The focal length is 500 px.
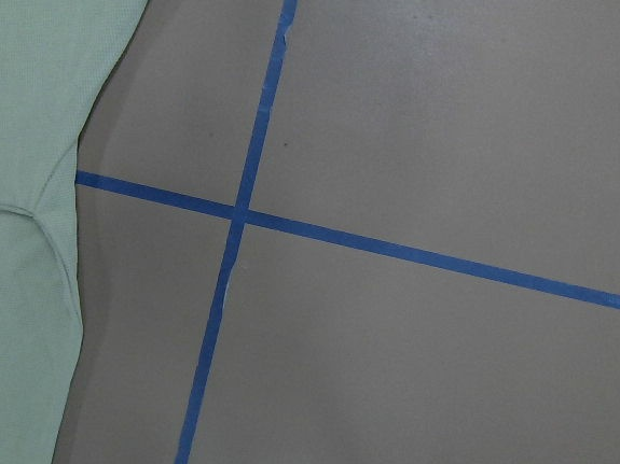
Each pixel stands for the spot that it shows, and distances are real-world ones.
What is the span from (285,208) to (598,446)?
29.0cm

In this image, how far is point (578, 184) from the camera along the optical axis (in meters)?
0.36

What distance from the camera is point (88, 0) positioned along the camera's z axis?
36.0cm

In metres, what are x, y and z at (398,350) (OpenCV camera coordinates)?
(0.065, 0.087, 0.365)

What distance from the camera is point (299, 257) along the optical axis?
36.4cm

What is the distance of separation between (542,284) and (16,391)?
393 mm

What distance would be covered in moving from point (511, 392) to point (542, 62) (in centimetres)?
24.1

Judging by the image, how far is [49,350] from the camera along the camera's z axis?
364 millimetres

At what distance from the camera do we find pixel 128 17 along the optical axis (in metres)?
0.36

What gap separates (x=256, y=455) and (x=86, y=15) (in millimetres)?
344

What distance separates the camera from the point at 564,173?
0.36 meters

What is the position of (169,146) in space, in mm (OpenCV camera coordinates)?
(-102, -62, 362)

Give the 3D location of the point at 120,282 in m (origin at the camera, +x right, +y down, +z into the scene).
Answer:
(-0.139, 0.037, 0.365)

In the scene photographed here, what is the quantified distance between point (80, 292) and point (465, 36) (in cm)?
33.6

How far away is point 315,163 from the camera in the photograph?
1.186 feet

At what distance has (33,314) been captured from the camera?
0.36 metres

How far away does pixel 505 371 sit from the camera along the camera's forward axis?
0.36m

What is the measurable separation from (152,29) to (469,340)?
323 mm
